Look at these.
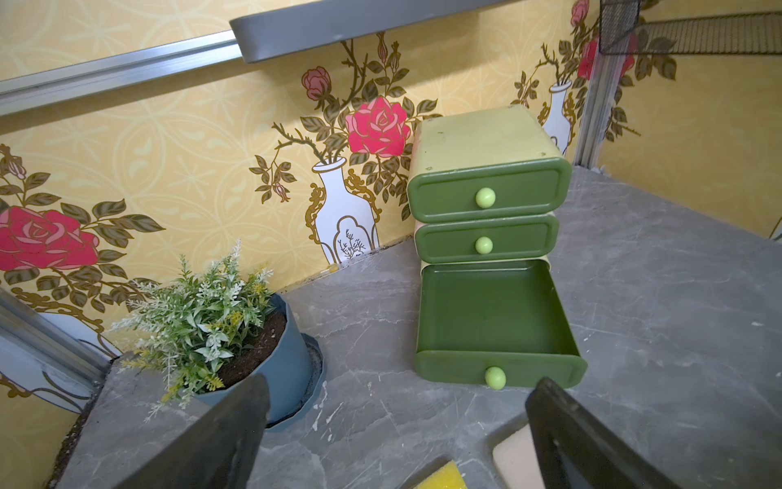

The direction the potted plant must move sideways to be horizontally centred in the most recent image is right.
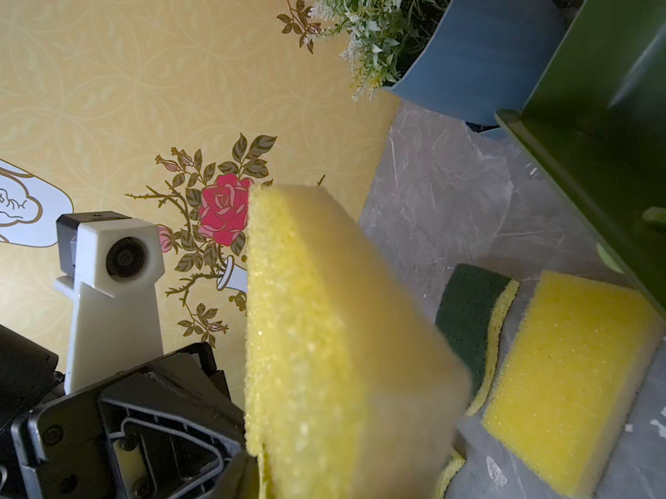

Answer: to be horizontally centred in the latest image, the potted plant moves left.
